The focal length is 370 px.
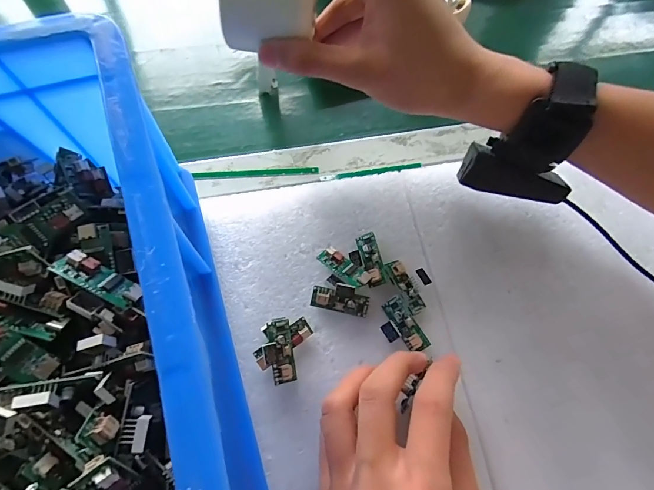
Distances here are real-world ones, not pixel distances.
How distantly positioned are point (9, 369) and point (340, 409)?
144 millimetres

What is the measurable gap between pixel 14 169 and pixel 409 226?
0.818 ft

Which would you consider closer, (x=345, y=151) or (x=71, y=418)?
(x=71, y=418)

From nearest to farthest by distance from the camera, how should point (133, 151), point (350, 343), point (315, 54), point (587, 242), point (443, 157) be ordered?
point (133, 151) < point (315, 54) < point (350, 343) < point (587, 242) < point (443, 157)

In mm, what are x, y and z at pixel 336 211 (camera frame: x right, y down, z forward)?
(7, -25, 278)

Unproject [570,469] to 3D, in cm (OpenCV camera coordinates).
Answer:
(14.5, 13.4, 22.0)

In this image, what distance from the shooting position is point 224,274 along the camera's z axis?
0.257 metres

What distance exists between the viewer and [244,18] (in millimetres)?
219

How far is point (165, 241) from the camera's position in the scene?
135 mm

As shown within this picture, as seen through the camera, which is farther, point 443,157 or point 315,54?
point 443,157

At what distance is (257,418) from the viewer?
0.224m

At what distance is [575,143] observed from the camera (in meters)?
0.210

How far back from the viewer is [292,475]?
21.5cm

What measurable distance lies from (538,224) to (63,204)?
0.995ft

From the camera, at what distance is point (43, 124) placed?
0.661ft

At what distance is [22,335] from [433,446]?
0.600 ft

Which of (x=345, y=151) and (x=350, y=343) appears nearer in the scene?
(x=350, y=343)

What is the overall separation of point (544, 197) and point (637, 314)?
105mm

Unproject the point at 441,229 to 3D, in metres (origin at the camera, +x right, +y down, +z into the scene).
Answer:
(0.085, -0.011, 0.274)

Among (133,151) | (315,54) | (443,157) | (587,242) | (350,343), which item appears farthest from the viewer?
(443,157)

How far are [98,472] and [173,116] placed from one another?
30.5cm

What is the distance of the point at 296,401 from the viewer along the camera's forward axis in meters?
0.229

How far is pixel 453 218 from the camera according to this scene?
0.277m
